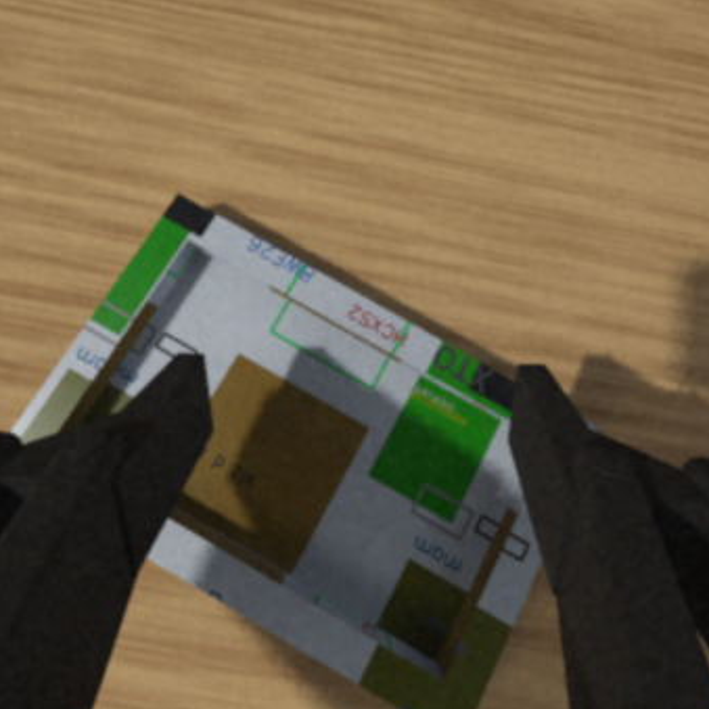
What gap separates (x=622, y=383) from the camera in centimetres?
12.8

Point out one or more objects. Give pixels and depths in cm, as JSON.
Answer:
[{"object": "tray", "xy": [321, 463], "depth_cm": 12.2}]

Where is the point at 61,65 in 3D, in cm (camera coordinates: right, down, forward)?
(-7.4, -7.4, 13.2)

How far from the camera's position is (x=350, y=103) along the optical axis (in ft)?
0.435

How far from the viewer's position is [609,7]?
0.137 metres

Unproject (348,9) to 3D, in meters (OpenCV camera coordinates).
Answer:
(-0.002, -0.094, 0.135)

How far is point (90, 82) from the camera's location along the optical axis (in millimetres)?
131

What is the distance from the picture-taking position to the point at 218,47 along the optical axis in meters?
0.133

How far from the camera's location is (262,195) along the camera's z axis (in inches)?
5.12

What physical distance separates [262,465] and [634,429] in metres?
0.087

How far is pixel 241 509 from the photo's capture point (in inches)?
4.77

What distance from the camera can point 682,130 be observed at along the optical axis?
0.440 feet
